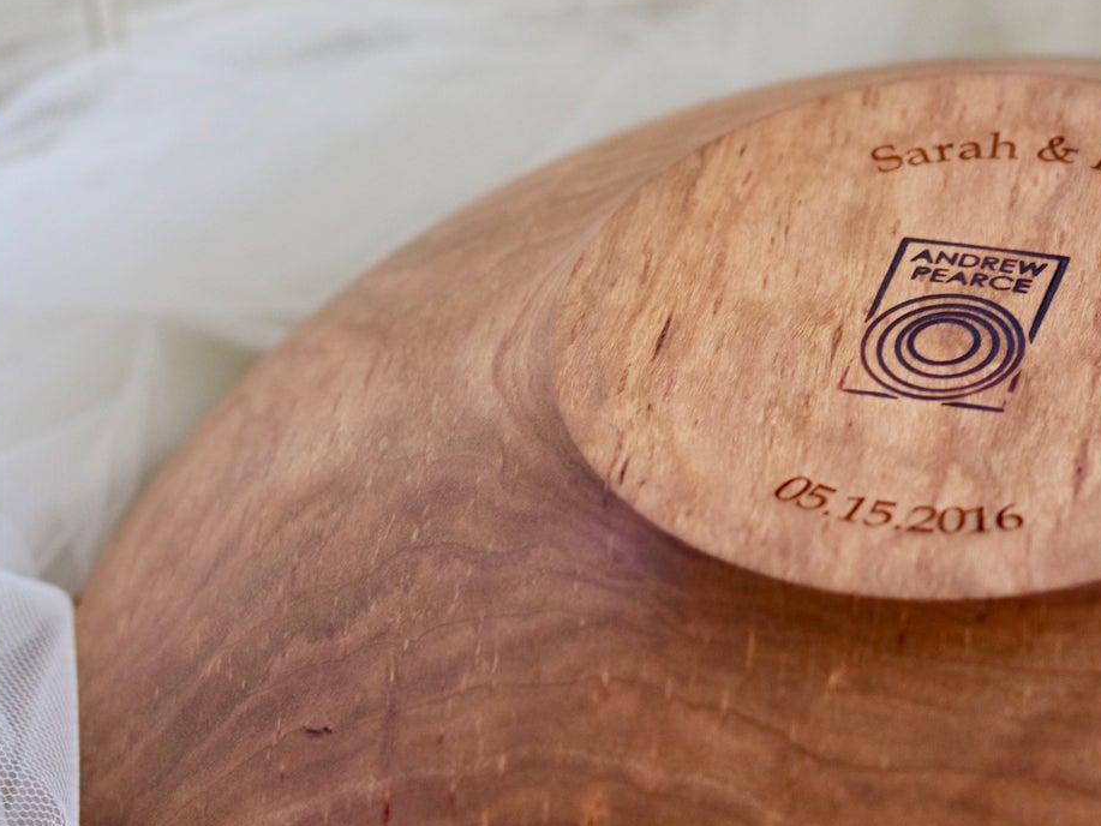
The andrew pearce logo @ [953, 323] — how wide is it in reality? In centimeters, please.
3.4
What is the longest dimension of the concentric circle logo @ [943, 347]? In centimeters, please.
2.8
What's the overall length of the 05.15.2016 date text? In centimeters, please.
4.1
